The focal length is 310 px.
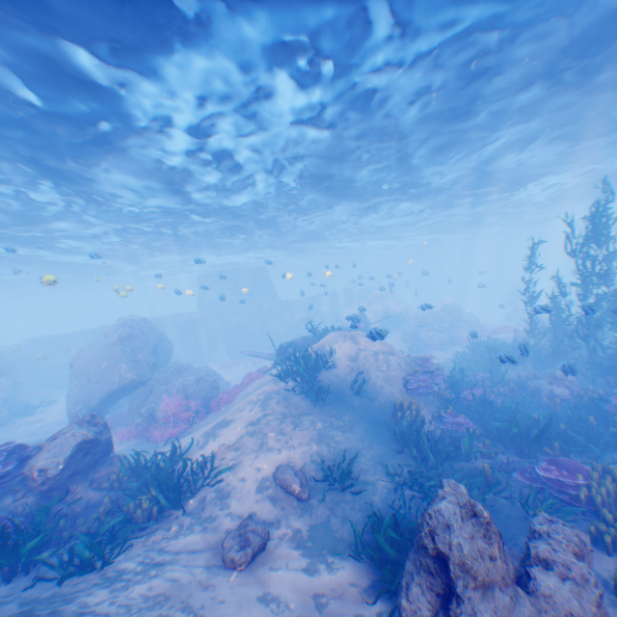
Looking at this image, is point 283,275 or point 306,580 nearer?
point 306,580

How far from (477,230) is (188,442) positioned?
4649 cm

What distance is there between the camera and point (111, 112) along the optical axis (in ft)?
34.6

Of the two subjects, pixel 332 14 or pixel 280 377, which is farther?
pixel 280 377

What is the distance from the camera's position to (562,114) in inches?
566

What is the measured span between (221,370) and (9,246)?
19.4m

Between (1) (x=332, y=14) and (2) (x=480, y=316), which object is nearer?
(1) (x=332, y=14)

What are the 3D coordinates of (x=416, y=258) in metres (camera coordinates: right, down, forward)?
(26.04, -11.92, 74.06)

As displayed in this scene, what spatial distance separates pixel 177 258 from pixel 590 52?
1481 inches

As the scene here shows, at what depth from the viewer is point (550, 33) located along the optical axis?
9430 mm

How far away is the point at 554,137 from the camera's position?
1672 cm

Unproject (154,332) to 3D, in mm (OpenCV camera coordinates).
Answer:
(-11487, 1765, 23047)

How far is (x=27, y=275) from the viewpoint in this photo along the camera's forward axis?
36719mm

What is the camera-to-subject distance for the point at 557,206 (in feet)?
113

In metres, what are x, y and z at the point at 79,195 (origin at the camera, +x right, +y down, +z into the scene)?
(-12.41, -6.14, 16.72)

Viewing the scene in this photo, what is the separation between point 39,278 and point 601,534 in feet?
174

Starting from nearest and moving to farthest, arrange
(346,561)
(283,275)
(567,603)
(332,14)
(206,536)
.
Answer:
(567,603), (346,561), (206,536), (332,14), (283,275)

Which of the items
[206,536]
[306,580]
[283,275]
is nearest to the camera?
[306,580]

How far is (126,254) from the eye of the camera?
105 feet

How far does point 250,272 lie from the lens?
41.0 metres

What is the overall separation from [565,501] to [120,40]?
52.0 ft

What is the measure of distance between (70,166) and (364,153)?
13.7 meters

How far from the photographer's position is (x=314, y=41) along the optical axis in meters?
8.70
